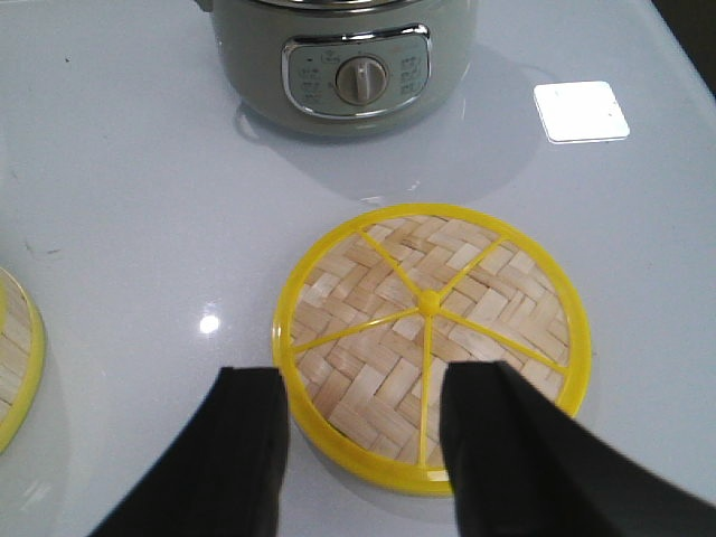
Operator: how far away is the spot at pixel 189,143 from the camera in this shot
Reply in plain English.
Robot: About 0.532 m from the camera.
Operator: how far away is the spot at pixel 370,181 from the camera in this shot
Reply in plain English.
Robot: About 0.497 m from the camera.
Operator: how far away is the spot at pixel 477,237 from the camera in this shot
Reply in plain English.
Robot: About 0.422 m from the camera.
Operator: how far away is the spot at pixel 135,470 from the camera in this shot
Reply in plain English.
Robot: About 0.360 m from the camera.
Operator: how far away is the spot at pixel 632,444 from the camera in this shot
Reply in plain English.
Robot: About 0.359 m from the camera.
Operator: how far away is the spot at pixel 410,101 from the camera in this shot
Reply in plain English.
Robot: About 0.472 m from the camera.
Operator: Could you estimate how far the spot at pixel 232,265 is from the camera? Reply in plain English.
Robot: The camera is 0.450 m from the spot at pixel 232,265.
